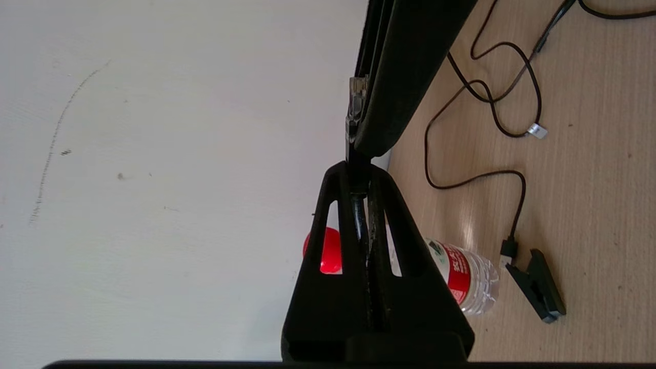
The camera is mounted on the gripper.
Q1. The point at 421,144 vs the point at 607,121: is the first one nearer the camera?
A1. No

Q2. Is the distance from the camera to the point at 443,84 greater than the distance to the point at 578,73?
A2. Yes

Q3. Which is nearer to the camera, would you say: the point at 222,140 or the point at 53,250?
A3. point at 53,250

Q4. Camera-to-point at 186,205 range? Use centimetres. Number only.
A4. 35.0

